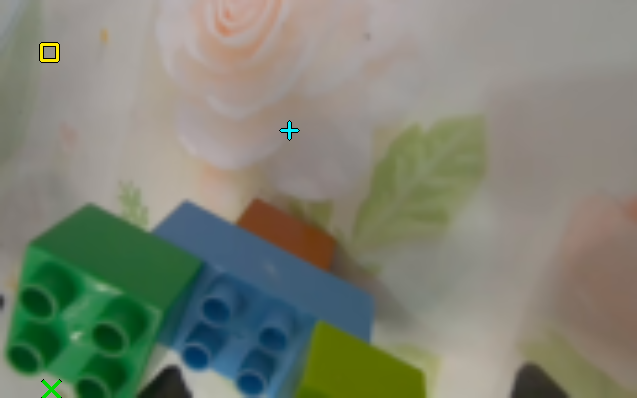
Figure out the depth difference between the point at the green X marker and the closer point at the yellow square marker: 5.2 centimeters, approximately.
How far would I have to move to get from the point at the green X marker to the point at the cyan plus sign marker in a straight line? It comes to 24.1 centimeters.
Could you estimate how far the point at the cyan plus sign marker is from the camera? The point at the cyan plus sign marker sits about 14.8 centimeters away.
